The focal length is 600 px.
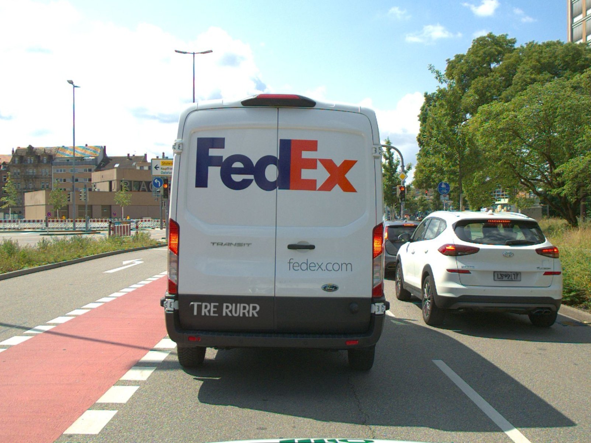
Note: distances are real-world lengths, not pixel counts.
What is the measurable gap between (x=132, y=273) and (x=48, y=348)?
29.3 ft

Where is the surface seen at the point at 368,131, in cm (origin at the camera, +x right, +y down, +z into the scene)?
(65, -75, 525)

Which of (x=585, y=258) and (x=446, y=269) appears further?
(x=585, y=258)

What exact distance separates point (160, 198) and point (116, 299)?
6007 centimetres

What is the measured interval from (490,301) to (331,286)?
385cm

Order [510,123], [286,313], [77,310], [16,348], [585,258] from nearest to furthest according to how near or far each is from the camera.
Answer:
[286,313] → [16,348] → [77,310] → [585,258] → [510,123]

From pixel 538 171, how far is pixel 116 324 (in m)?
28.3

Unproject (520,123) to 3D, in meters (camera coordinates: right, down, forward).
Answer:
(12.67, -5.23, 33.52)

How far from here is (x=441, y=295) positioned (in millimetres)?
8372

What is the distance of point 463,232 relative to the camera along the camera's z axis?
8.27m

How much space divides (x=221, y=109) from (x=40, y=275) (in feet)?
36.3

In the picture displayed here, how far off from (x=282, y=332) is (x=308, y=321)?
243mm

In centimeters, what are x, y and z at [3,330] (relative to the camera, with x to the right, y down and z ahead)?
(-384, 137, 785)

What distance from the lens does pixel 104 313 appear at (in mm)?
9334

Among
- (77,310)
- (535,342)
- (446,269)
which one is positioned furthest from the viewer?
(77,310)

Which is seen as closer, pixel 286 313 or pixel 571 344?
pixel 286 313

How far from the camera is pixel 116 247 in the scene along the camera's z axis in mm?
22789

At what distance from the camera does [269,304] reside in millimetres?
5103

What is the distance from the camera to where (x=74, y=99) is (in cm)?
5234

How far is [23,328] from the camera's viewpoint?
7971 mm

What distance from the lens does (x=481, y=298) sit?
8.07m

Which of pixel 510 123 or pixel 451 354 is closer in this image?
pixel 451 354

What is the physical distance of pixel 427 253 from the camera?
9451 mm
